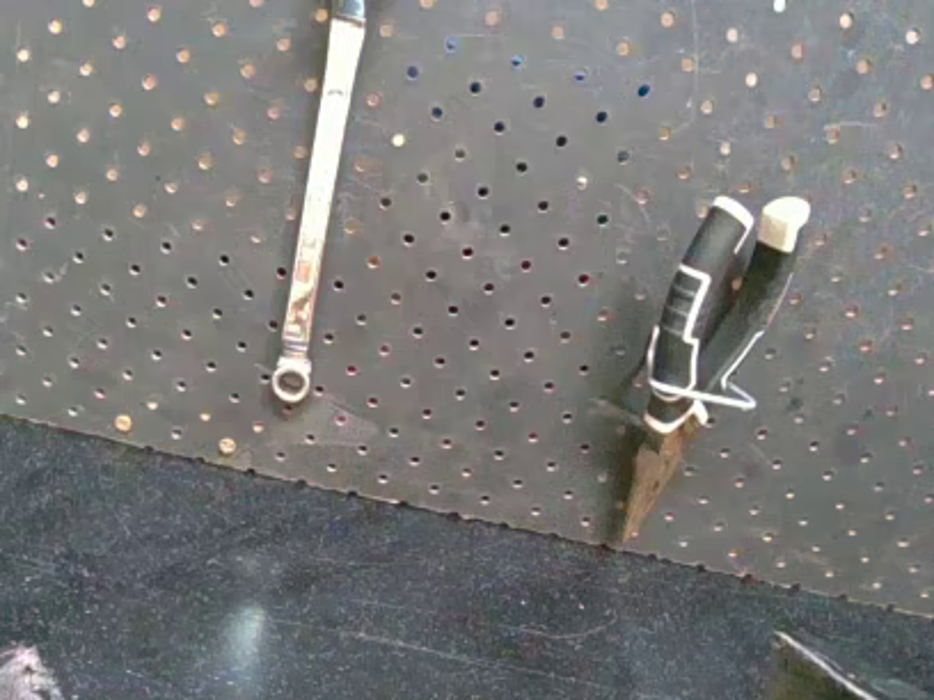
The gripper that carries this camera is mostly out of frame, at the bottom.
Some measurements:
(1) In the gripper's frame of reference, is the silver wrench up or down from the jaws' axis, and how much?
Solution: 7.4 centimeters up
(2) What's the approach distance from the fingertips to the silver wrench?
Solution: about 24.2 centimeters
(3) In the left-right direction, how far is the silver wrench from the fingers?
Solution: 3.2 centimeters left
